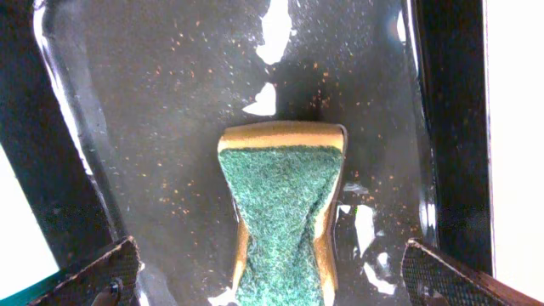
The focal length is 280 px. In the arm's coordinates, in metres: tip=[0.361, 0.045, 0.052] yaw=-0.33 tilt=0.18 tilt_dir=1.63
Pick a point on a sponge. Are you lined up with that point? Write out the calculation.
Sponge: at (280, 155)
Going straight down, the gripper lands at: (273, 221)
Offset right in the image ≈ 0.003 m
Offset up in the image ≈ 0.028 m
Image right, in the arm's axes = (cos(yaw), sin(yaw)) = (cos(-0.33), sin(-0.33)) = (0.946, -0.324)
Image up, in the arm's axes = (-sin(yaw), cos(yaw)) = (0.324, 0.946)
Move = offset right * image right + offset up * image up = 0.003 * (0.946, -0.324) + 0.028 * (0.324, 0.946) = (0.012, 0.026) m
New position = tip + move = (0.361, 0.045) + (0.012, 0.026) = (0.373, 0.071) m
Distance to move = sqrt(0.012^2 + 0.026^2) = 0.029 m
Lined up (within 0.02 m)? 0.029 >= 0.02, so no
